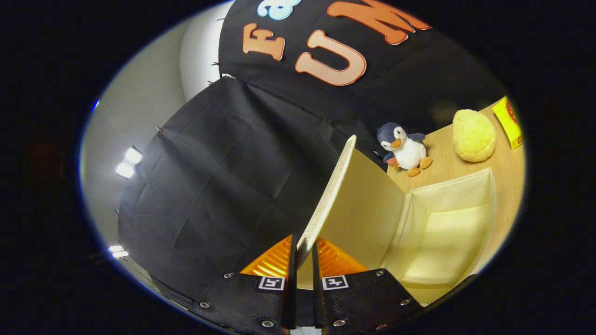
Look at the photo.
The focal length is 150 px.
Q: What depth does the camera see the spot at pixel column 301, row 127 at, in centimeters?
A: 88.4 cm
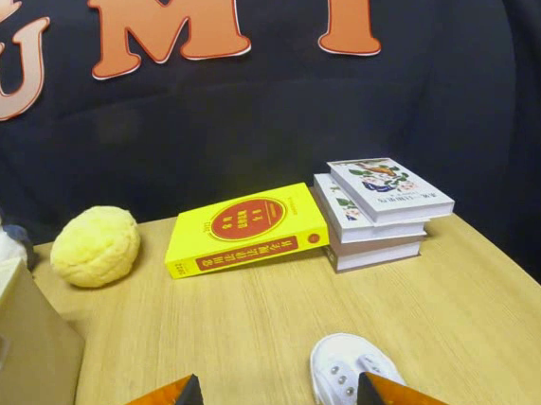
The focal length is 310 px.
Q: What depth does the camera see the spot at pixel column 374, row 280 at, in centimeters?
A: 43.6 cm
